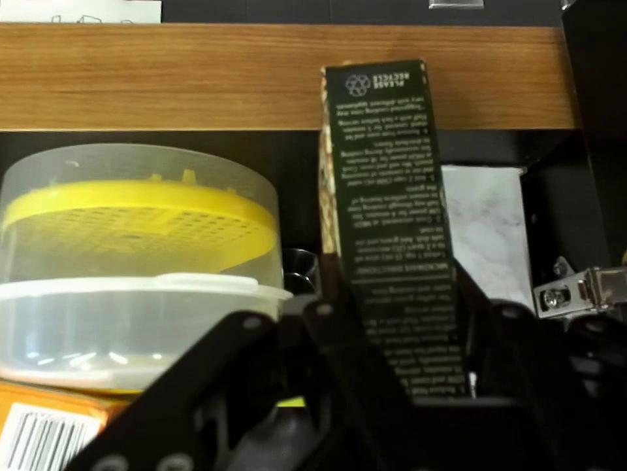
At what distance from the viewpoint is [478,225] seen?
25.6 centimetres

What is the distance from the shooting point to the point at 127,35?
22.8 cm

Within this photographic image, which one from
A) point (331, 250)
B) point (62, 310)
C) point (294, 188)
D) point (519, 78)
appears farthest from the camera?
point (294, 188)

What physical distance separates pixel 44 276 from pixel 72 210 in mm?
32

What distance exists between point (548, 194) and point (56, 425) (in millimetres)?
270

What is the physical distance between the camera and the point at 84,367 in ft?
0.683

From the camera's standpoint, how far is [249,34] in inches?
9.22

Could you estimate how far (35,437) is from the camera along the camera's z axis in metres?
0.221

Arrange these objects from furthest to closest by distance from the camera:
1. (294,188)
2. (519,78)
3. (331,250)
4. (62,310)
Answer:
(294,188), (519,78), (62,310), (331,250)

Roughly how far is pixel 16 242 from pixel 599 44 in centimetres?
28.1

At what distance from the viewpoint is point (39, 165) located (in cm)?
23.1

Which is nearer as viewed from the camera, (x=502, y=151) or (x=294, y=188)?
(x=502, y=151)

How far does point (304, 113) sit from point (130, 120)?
8.0cm

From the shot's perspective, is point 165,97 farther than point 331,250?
Yes

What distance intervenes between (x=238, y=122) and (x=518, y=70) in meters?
0.140

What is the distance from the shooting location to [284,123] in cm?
22.4

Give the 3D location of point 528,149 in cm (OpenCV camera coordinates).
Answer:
(11.1, -4.4, 24.9)

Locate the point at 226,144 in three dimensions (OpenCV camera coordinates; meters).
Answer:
(-0.043, -0.045, 0.235)

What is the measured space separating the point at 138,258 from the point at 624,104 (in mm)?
219

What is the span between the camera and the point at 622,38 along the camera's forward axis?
200 millimetres

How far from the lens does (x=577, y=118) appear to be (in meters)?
0.231

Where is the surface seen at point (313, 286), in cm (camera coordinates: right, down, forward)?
(0.0, 4.8, 45.2)

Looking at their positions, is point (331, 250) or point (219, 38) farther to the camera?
point (219, 38)
